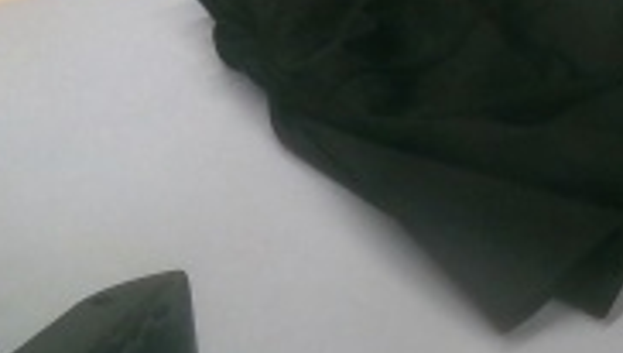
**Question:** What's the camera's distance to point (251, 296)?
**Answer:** approximately 22.1 centimeters

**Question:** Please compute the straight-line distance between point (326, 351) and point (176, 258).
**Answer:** approximately 6.2 centimeters

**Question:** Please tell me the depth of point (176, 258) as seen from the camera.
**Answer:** approximately 23.8 centimeters

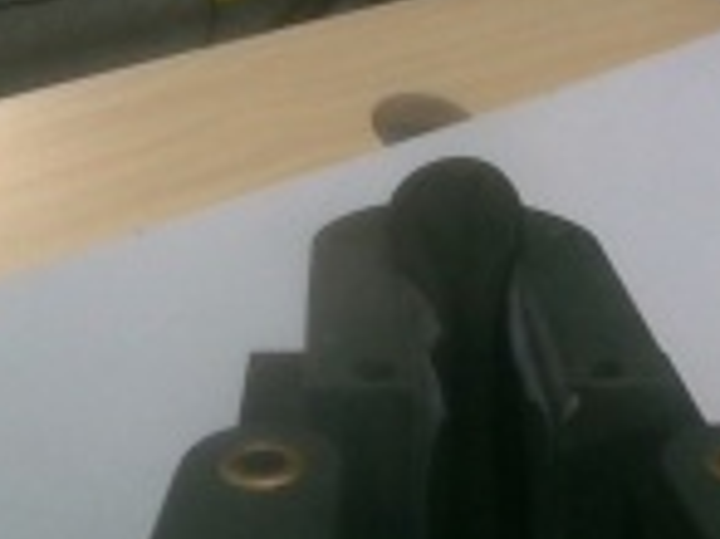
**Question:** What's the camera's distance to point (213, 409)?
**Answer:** approximately 30.3 centimeters

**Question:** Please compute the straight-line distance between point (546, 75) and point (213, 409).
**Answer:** approximately 27.0 centimeters

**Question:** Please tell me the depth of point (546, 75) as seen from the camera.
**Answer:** approximately 50.0 centimeters

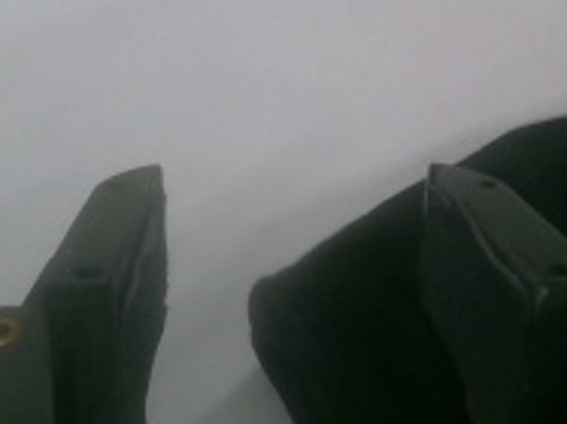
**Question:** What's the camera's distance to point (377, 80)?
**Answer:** approximately 18.2 centimeters

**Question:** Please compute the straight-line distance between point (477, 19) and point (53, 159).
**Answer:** approximately 13.5 centimeters

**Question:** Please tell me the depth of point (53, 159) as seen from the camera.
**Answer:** approximately 14.7 centimeters

